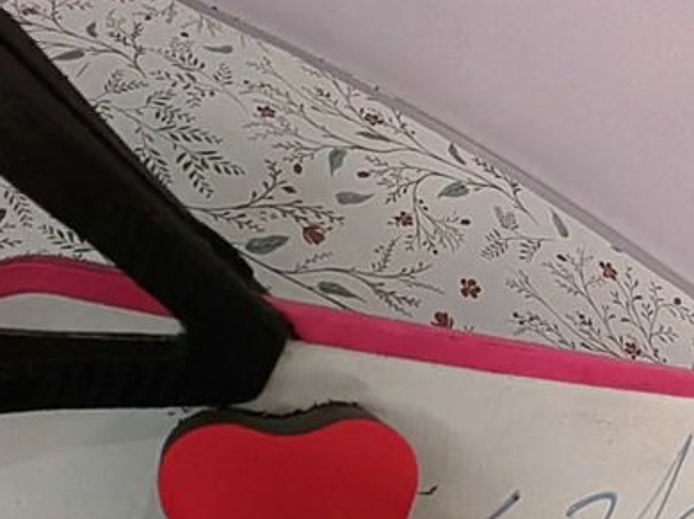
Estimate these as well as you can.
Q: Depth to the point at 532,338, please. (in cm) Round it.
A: 42 cm
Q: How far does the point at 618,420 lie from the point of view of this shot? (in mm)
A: 116 mm
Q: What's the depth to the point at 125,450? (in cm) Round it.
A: 9 cm
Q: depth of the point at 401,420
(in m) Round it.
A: 0.10 m
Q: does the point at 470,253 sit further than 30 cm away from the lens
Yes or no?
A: Yes
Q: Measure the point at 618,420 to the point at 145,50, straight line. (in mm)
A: 489 mm
